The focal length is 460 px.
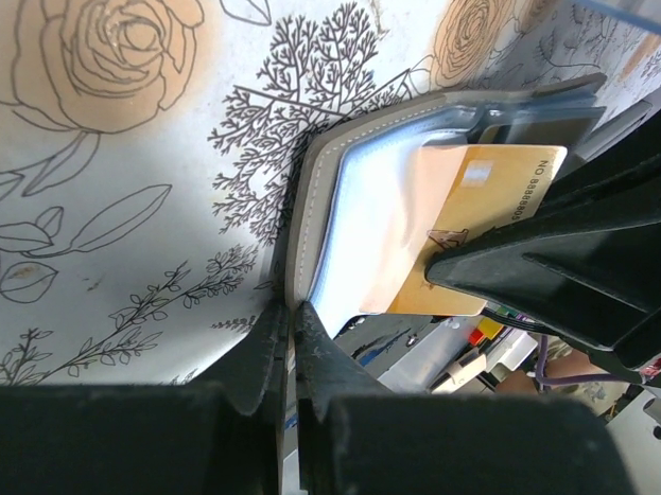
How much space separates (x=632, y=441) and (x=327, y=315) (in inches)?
41.26

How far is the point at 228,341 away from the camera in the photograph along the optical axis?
140 mm

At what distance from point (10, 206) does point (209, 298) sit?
0.196ft

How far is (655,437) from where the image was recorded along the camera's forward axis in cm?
91.3

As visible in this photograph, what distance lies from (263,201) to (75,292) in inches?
1.82

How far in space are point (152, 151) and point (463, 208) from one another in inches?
4.66

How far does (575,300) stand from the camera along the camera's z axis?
0.185 meters

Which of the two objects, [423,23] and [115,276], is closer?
[115,276]

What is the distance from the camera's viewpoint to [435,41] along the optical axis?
0.122 metres

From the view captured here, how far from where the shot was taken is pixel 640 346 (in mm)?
176

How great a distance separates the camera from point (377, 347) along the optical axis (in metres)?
0.289

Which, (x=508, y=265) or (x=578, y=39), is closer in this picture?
(x=508, y=265)

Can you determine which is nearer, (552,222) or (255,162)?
(255,162)

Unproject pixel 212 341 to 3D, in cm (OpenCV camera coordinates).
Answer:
(-3.5, 2.8, 13.3)

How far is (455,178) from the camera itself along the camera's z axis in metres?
0.157

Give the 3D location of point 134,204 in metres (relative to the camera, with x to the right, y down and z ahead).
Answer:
(-0.036, -0.008, 0.080)

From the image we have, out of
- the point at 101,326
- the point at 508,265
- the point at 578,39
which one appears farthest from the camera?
the point at 578,39

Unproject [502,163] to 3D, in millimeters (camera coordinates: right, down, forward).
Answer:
(56, -28, 154)

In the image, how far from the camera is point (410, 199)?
0.151 m

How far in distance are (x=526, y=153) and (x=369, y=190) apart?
0.191 feet

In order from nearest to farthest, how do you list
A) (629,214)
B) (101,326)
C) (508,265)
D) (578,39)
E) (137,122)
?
1. (137,122)
2. (101,326)
3. (629,214)
4. (508,265)
5. (578,39)

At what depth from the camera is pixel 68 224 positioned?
0.237 feet
